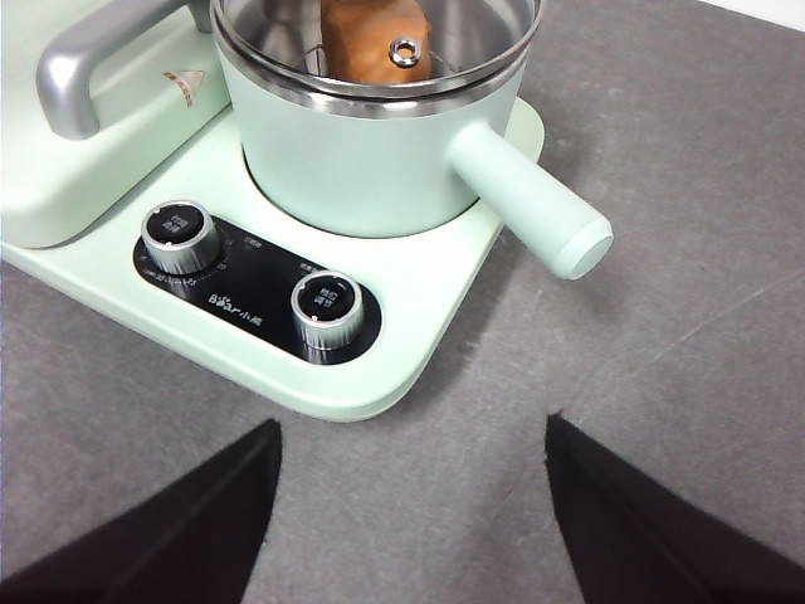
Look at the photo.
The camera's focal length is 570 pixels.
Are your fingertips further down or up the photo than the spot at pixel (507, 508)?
up

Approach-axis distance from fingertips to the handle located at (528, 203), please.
14.1 centimeters

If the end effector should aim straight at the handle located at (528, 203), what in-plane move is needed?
right 5.0 centimeters / up 2.2 centimeters

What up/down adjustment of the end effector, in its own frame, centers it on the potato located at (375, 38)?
up 9.1 centimeters

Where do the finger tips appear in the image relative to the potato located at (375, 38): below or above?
below

